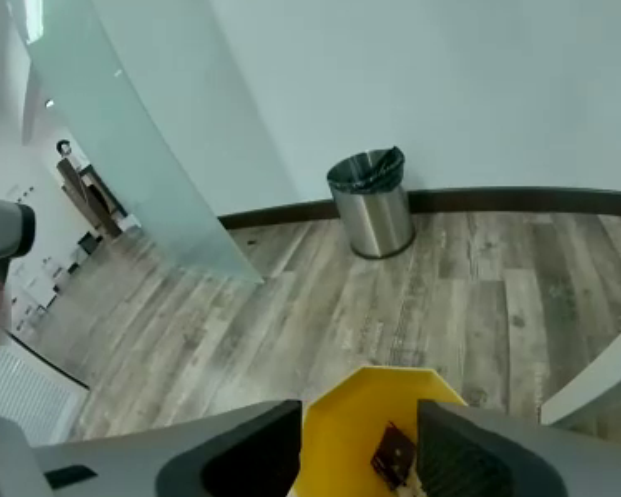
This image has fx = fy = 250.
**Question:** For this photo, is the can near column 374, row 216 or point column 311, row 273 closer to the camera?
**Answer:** Pretty sure it's the can near column 374, row 216.

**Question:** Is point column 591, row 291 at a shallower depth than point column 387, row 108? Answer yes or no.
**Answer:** Yes.

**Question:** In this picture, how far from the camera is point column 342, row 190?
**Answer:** Point column 342, row 190 sits about 71.9cm away.

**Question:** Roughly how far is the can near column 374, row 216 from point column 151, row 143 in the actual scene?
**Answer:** 71.4cm

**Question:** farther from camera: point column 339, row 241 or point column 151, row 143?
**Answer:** Looks like point column 339, row 241.

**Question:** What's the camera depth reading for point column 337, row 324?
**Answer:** Its depth is about 70.6cm.

